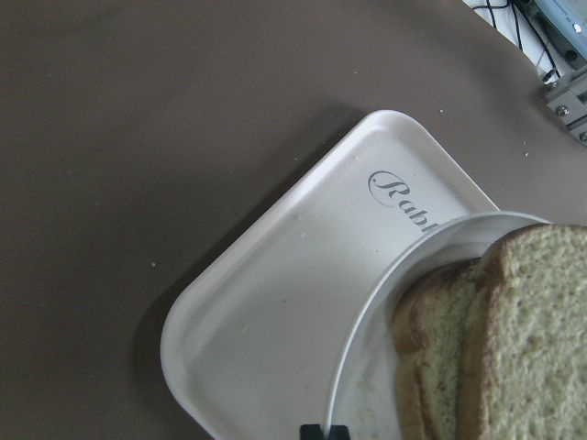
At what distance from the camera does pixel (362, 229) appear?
Roughly 251 mm from the viewpoint.
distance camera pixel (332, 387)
Close to 183 mm.
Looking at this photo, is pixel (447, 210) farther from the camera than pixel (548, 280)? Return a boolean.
true
